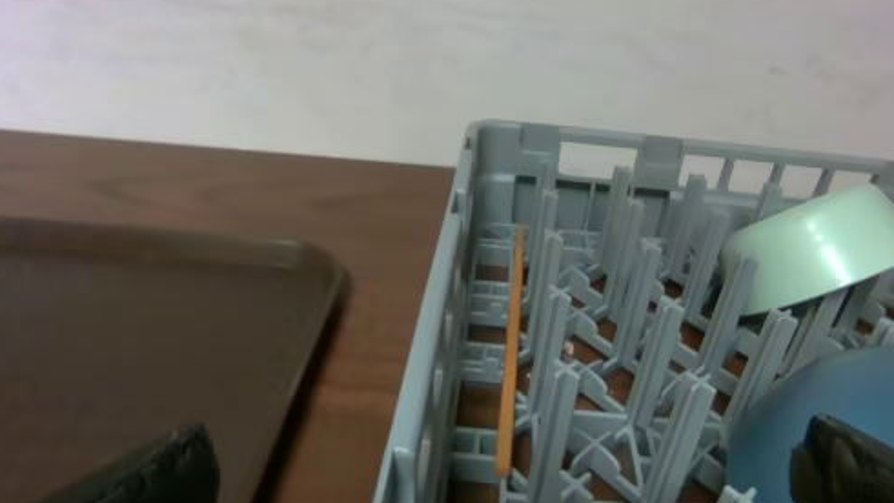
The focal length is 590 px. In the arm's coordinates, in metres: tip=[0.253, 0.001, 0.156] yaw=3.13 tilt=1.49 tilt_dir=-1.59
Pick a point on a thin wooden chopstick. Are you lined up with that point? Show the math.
Thin wooden chopstick: pixel (507, 420)
Spot straight below the gripper: below the picture
Gap right in the picture ≈ 0.013 m
Gap up in the picture ≈ 0.151 m
Picture right, in the arm's axes = (cos(yaw), sin(yaw)) = (cos(3.13), sin(3.13)) = (-1.000, 0.012)
Picture up, in the arm's axes = (-sin(yaw), cos(yaw)) = (-0.012, -1.000)
Move = gap right * picture right + gap up * picture up = 0.013 * (-1.000, 0.012) + 0.151 * (-0.012, -1.000) = (-0.015, -0.151) m
New position = tip + move = (0.253, 0.001) + (-0.015, -0.151) = (0.238, -0.150) m
Length of the move = sqrt((-0.015)^2 + (-0.151)^2) = 0.152 m
Lined up (within 0.02 m)? 0.152 >= 0.02, so no
